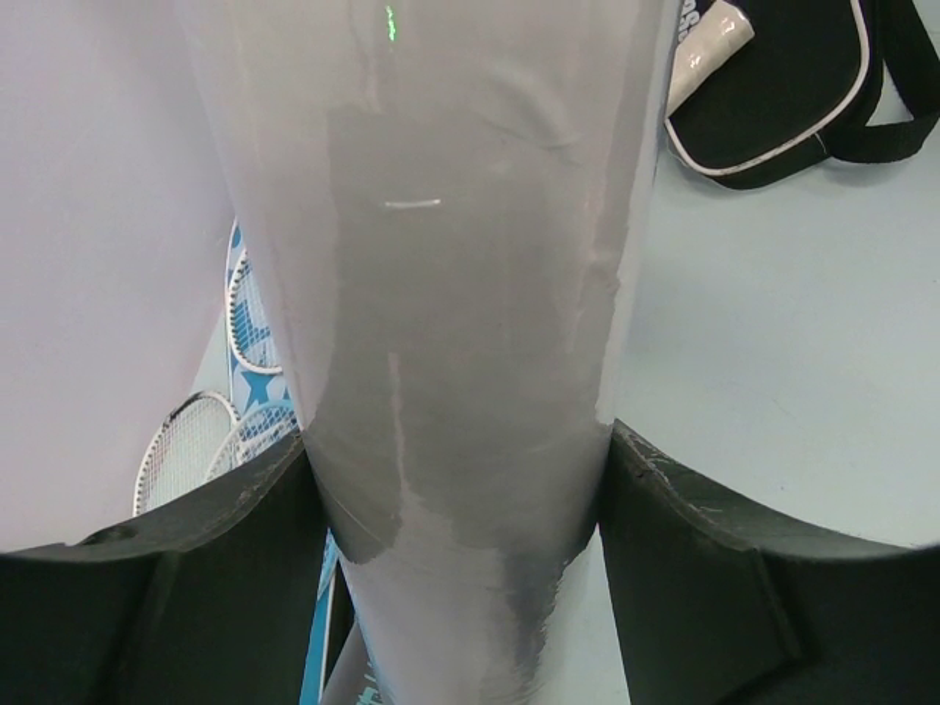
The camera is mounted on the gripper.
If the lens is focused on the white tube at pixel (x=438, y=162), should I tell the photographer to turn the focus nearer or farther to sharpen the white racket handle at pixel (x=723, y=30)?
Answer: farther
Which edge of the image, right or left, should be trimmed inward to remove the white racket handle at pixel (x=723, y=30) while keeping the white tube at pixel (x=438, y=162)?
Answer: right
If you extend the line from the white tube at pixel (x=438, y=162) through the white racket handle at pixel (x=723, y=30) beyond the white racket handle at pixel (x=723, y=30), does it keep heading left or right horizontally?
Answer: right
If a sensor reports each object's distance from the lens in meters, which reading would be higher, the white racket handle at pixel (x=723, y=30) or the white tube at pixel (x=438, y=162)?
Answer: the white racket handle
